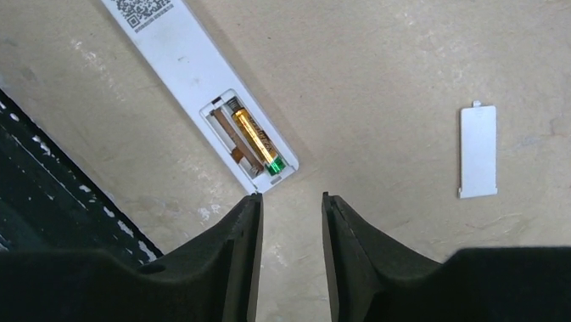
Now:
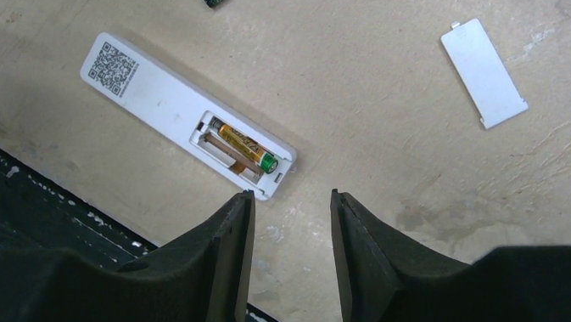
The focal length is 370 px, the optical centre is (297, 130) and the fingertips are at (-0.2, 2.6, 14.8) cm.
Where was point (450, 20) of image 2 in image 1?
[474, 97]
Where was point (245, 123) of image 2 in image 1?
[265, 116]
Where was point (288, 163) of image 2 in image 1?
[292, 170]
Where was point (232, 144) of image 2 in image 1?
[243, 131]
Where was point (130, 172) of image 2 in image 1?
[104, 110]
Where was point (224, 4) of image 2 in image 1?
out of view
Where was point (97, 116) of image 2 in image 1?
[86, 33]
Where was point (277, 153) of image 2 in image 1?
[286, 159]
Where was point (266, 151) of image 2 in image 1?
[278, 154]
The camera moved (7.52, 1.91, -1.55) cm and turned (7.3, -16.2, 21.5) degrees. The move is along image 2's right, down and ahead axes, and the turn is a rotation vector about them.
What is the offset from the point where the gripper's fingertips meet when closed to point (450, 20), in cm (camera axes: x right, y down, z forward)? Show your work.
Same point in image 1: (474, 97)
Lens distortion: small
Without the rotation = (474, 97) rotated by (-7.3, 16.2, -21.5) degrees = (598, 46)
Disparity in x = 598 - 450 = 148 px
Pixels from centre = 598 - 297 = 301 px
Depth = (focal length * move right - pixels from centre * move ahead) / disparity = (370 * 7.52 - 301 * (-1.55)) / 148 = (2782.4 - (-466.55)) / 148 = 3248.95 / 148 = 22.0 cm
Right of the camera = (x - centre x) * depth / focal length = (450 - 297) * 22.0 / 370 = 9.1 cm
Down from the camera = (y - centre y) * depth / focal length = (20 - 130) * 22.0 / 370 = -6.5 cm
From the fingertips = (right, down, depth) - fingertips = (9.1, -6.5, 22.0) - (-0.2, 2.6, 14.8) = (9.3, -9.1, 7.2) cm
If I closed now, would that point be between the fingertips? no
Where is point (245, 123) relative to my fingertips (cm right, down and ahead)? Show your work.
Same point in image 1: (265, 116)
Lens distortion: small
Without the rotation = (265, 116) rotated by (-7.3, 16.2, -21.5) degrees = (374, 156)
Disparity in x = 374 - 245 = 129 px
Pixels from centre = 374 - 297 = 77 px
Depth = (focal length * move right - pixels from centre * move ahead) / disparity = (370 * 7.52 - 77 * (-1.55)) / 129 = (2782.4 - (-119.35)) / 129 = 2901.75 / 129 = 22.5 cm
Right of the camera = (x - centre x) * depth / focal length = (245 - 297) * 22.5 / 370 = -3.2 cm
Down from the camera = (y - centre y) * depth / focal length = (123 - 130) * 22.5 / 370 = -0.4 cm
From the fingertips = (right, down, depth) - fingertips = (-3.2, -0.4, 22.5) - (-0.2, 2.6, 14.8) = (-3.0, -3.0, 7.7) cm
If I closed now, would that point be between the fingertips? no
